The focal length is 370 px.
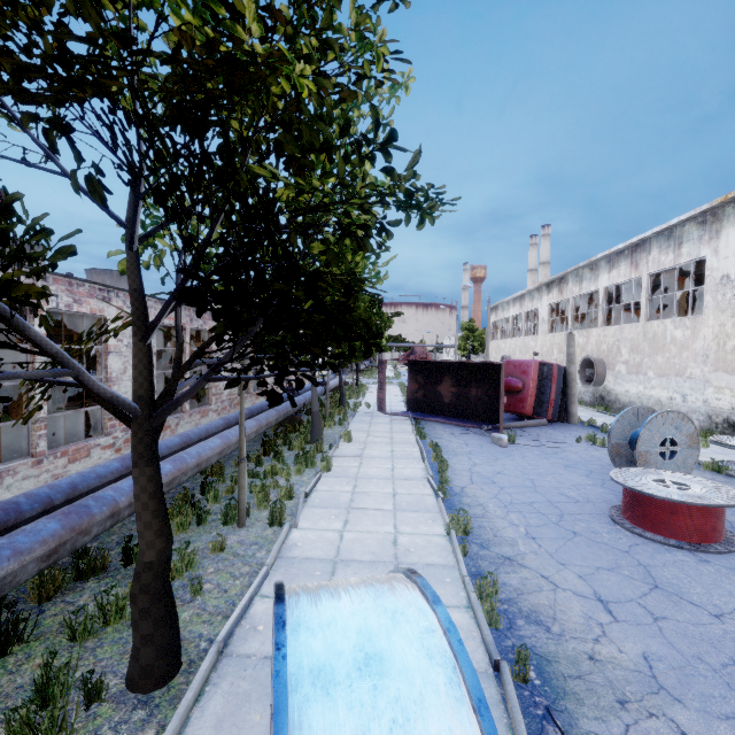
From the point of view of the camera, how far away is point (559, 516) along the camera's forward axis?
26.0ft

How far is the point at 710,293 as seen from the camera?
15977 mm

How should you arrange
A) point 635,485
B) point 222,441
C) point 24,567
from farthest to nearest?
point 222,441 → point 635,485 → point 24,567

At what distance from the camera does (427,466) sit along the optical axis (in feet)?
35.3

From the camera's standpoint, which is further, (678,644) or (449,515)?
(449,515)

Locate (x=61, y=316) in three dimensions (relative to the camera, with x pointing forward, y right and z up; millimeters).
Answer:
(10414, -8673, 1448)

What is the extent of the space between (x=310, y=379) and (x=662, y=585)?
244 inches

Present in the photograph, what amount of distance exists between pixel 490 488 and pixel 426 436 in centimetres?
528

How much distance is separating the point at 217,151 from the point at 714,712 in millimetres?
7093

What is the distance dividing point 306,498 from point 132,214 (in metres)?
6.77

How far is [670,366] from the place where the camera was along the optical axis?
1817 centimetres

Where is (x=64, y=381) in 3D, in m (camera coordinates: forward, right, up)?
(3.79, -3.12, -0.15)

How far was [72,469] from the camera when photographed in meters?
8.59

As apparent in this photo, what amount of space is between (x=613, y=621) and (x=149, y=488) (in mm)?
5895

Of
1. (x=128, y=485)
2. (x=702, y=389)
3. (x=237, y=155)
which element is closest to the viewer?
(x=237, y=155)

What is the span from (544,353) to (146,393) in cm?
3416

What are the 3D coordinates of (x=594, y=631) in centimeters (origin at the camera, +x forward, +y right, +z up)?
(462, 285, -331)

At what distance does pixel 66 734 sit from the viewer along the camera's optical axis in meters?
3.25

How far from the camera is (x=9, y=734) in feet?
10.5

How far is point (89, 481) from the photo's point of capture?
6230 mm

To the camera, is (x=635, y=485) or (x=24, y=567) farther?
(x=635, y=485)

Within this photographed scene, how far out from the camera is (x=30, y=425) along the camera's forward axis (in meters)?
7.68

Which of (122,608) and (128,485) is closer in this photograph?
(122,608)
